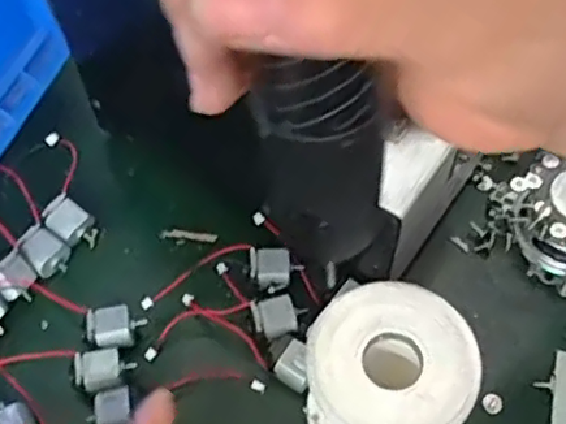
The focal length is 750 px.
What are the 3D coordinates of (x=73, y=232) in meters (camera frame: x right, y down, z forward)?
(-0.105, 0.010, 0.374)

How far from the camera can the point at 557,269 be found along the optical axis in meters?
0.360

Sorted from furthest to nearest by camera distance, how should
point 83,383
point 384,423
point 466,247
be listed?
point 466,247 → point 83,383 → point 384,423

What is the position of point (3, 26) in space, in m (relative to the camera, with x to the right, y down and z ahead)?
(-0.144, -0.096, 0.384)

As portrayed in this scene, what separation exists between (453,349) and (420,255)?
3.56 inches

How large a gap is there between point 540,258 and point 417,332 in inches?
4.34

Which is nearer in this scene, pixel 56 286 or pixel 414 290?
pixel 414 290

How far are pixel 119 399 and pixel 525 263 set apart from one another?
202 millimetres

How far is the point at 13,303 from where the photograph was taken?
36.2 centimetres

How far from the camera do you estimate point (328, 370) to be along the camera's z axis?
280 millimetres

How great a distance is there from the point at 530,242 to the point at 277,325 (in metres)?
0.130

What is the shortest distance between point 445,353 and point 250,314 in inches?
3.92

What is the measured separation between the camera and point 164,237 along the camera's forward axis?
1.259ft

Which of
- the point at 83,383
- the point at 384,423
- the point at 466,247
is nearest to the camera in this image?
the point at 384,423

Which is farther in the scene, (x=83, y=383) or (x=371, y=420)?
(x=83, y=383)

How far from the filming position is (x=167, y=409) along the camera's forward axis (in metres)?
0.289

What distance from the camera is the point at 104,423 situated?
320 mm

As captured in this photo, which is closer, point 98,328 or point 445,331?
point 445,331

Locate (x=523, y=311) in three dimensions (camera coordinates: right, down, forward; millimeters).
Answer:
(113, 47, 355)

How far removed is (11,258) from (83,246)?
3.7 centimetres

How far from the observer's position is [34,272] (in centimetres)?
36.0

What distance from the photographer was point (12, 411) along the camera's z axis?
0.321 m

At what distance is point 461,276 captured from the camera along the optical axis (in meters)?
0.364
